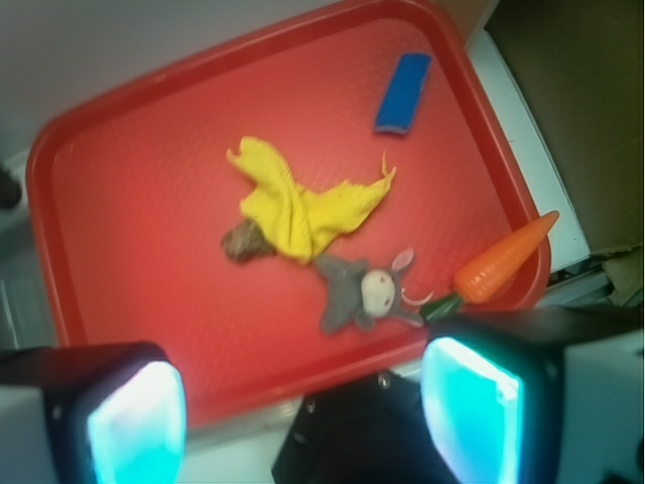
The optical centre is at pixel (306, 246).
Prompt: camera frame is x right, y forward, z up. where is the grey plush mouse, in cm?
Response: 4.2, 24.0, -3.5

Prompt: What are the camera-frame x, y, z coordinates of the blue sponge, in cm? The axes are x right, y forward, z up.
Response: 7.6, 26.8, 11.6

Prompt: Output the position of the toy carrot relative to the camera: x, y, z in cm, axes x right, y forward, z up.
Response: 13.9, 24.5, -1.7

